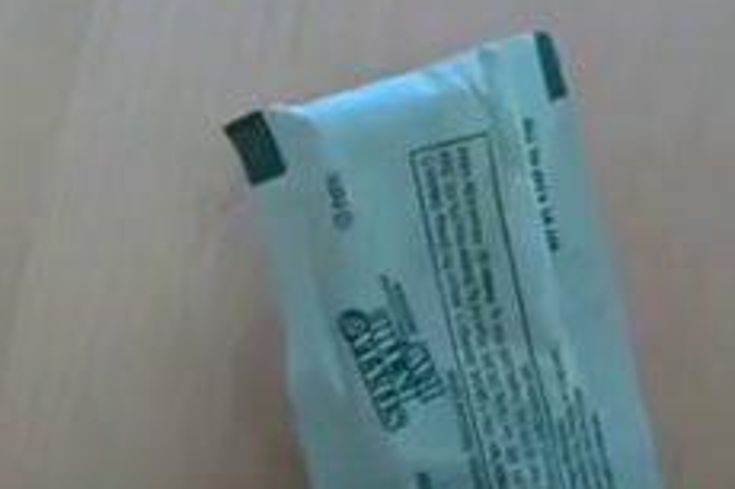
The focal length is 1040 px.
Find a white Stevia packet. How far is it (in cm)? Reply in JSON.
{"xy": [464, 365], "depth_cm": 8.8}
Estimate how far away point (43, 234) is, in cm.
9.4
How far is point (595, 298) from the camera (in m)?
0.088
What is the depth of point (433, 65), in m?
0.092
